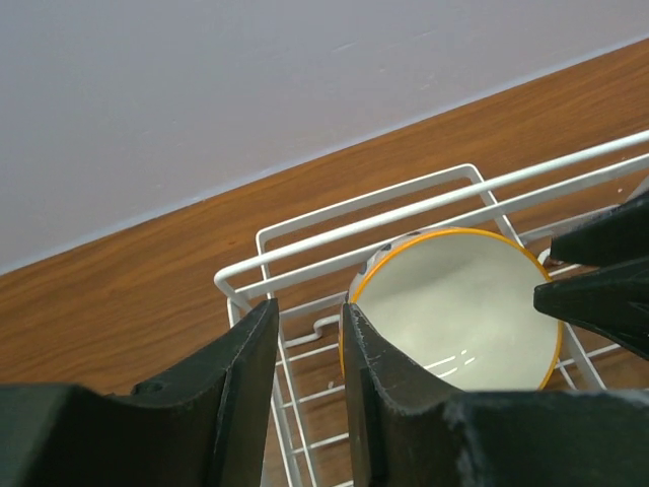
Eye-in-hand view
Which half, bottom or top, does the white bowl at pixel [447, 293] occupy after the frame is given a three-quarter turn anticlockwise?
bottom
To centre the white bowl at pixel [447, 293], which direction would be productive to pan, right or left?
right
